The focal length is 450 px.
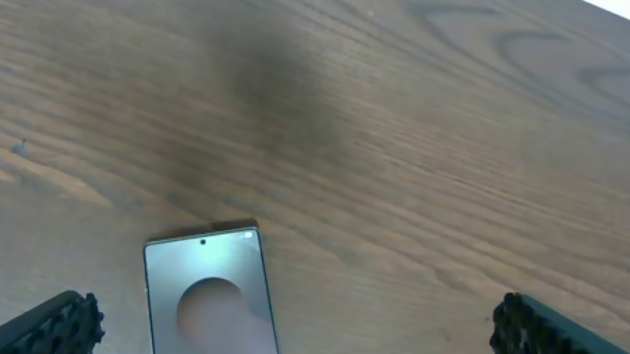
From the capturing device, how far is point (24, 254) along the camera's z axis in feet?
0.884

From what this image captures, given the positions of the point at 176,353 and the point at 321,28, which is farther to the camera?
the point at 321,28

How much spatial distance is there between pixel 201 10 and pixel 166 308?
0.749ft

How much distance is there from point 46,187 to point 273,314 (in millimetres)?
170

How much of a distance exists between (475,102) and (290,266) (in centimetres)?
23.3

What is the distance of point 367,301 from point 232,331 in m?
0.100

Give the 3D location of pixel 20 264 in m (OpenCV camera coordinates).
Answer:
(-0.178, 0.053, 0.267)

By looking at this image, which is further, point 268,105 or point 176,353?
point 268,105

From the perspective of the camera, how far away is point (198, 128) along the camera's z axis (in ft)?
1.073

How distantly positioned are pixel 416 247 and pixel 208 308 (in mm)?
164

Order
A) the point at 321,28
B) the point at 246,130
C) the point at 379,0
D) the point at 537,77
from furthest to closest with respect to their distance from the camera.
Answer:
the point at 537,77 → the point at 379,0 → the point at 321,28 → the point at 246,130

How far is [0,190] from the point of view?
0.275 metres

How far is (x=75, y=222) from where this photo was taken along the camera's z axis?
11.17 inches

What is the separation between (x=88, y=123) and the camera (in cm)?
30.3

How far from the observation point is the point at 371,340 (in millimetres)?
325

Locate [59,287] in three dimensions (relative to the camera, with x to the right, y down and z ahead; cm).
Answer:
(-15.6, 6.7, 27.1)

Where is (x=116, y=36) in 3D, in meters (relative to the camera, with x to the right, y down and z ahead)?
(-0.148, -0.104, 0.327)

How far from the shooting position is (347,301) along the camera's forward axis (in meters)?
0.327

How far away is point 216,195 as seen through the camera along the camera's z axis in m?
0.318

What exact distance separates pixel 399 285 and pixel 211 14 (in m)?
0.257

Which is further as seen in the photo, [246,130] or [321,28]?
[321,28]

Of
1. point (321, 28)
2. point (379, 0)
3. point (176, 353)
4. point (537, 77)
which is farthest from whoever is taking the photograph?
point (537, 77)

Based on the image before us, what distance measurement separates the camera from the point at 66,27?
31.6 cm
